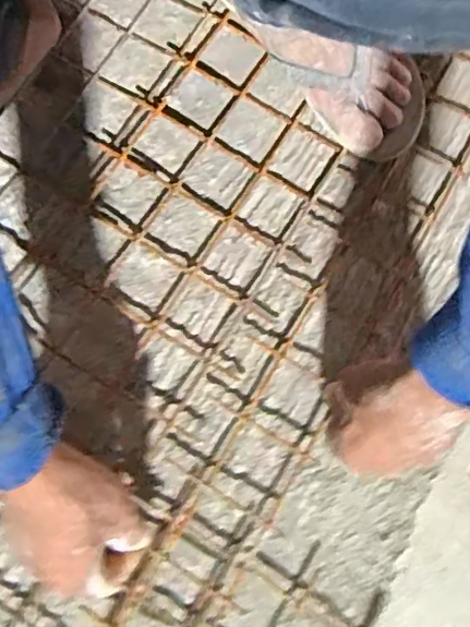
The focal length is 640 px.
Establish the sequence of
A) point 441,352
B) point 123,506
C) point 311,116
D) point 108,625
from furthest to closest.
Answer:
1. point 311,116
2. point 108,625
3. point 123,506
4. point 441,352

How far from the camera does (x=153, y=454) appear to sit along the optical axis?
21.38 inches

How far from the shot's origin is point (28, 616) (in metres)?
0.53

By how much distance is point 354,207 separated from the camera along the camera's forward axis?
55.7 cm

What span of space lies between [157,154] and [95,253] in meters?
0.10

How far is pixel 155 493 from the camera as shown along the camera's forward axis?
53.4 centimetres

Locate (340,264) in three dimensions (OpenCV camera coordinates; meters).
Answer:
(0.093, -0.044, 0.555)

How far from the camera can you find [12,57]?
0.51 m

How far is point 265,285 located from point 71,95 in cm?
26.0

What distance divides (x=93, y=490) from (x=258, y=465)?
150 millimetres

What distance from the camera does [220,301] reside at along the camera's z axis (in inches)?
21.93

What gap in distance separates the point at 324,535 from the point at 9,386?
27.3 centimetres

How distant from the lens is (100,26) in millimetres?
601

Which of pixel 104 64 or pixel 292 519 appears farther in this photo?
pixel 104 64

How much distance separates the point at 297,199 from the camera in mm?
564

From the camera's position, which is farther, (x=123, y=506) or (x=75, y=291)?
(x=75, y=291)

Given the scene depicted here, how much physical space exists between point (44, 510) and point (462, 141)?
0.45 metres

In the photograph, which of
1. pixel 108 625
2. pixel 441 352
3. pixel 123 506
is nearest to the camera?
pixel 441 352

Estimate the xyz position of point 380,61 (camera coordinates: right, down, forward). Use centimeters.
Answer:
(12.8, -22.3, 52.9)

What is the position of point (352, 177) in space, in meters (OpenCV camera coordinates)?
(0.107, -0.123, 0.558)

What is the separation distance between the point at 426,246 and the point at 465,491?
0.652 feet

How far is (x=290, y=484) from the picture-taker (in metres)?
0.52
